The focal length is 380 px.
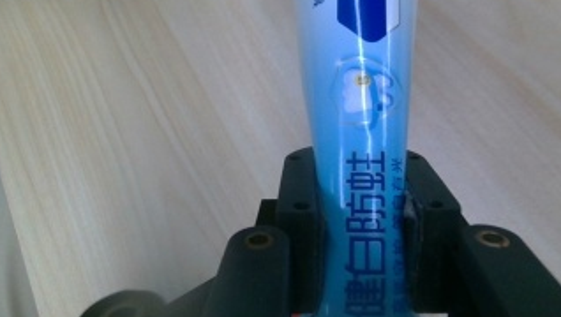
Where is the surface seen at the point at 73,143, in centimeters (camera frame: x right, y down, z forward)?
(-10.0, -0.7, 19.6)

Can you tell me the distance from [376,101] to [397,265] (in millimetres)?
36

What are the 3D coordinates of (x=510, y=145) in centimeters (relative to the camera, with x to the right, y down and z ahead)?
(9.2, -0.5, 14.5)

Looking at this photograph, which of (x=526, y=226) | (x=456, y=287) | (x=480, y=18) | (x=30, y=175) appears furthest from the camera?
(x=30, y=175)

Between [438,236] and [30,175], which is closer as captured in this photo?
[438,236]

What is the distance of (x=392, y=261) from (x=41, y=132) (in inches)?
7.50

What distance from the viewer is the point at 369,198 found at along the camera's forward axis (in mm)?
83

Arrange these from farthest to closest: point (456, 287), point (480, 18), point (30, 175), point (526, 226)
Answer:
point (30, 175) > point (480, 18) > point (526, 226) > point (456, 287)

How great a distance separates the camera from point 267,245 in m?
0.07

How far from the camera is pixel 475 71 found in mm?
158

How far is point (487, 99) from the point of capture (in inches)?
6.02

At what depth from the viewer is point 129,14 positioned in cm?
21.5

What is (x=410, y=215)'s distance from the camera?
0.262 feet

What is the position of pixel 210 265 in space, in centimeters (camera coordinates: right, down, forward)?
(-2.8, 4.4, 16.3)

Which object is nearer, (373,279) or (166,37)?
(373,279)

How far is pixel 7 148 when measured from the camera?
20.4 centimetres

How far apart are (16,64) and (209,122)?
0.397 ft

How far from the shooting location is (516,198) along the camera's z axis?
13.9 centimetres

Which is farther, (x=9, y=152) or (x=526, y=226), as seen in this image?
(x=9, y=152)

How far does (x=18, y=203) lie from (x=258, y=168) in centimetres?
11.7

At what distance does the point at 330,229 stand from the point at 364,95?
0.03 meters

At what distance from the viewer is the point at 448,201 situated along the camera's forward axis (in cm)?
7.6

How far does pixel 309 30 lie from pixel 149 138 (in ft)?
0.41
